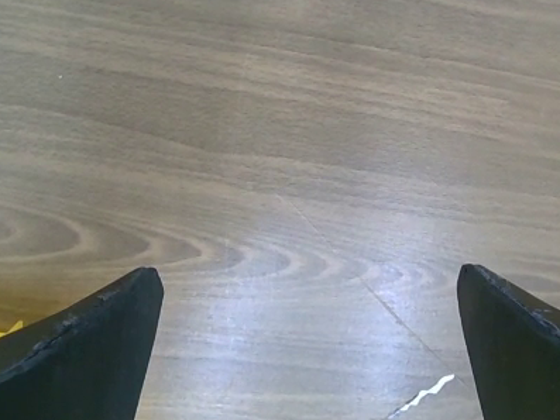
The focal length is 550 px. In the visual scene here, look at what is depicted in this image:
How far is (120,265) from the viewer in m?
0.301

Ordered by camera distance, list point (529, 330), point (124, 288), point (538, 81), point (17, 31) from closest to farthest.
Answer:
1. point (529, 330)
2. point (124, 288)
3. point (17, 31)
4. point (538, 81)

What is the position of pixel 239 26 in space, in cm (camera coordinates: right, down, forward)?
(-2.1, -9.5, 28.8)

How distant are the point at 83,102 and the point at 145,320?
181mm

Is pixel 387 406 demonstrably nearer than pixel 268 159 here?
No

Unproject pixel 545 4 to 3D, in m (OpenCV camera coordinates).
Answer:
(0.150, -0.116, 0.303)

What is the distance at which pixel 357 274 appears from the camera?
0.316 meters

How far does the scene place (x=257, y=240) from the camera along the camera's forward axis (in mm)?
307

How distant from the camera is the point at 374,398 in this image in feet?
1.083

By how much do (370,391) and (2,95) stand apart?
0.259 m

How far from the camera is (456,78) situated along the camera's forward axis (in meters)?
0.304

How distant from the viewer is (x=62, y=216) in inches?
11.57

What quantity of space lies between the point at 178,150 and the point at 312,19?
0.099 metres

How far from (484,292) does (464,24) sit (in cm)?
21.9

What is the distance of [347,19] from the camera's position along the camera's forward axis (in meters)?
0.293

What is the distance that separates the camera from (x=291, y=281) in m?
0.313

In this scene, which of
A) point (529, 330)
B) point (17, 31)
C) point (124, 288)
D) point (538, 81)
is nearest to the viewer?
point (529, 330)

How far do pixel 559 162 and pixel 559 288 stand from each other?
78 millimetres

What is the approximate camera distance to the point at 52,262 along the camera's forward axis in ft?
0.974

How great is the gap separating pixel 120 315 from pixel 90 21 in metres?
0.206

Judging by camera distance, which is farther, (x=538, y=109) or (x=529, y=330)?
(x=538, y=109)

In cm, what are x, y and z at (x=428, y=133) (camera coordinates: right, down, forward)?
(8.3, -4.4, 30.8)
